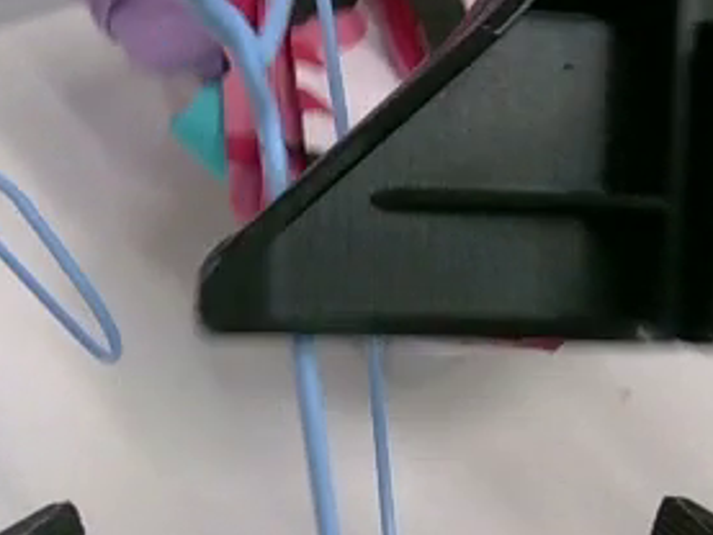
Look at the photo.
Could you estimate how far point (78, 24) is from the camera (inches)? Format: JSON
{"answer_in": 31.6}

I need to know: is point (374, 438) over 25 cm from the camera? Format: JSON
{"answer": true}

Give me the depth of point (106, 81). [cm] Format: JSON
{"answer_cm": 77.0}

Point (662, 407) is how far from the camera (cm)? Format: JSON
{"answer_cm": 68.1}

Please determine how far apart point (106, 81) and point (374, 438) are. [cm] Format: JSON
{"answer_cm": 35.1}

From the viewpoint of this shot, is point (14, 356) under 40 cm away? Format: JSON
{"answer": false}

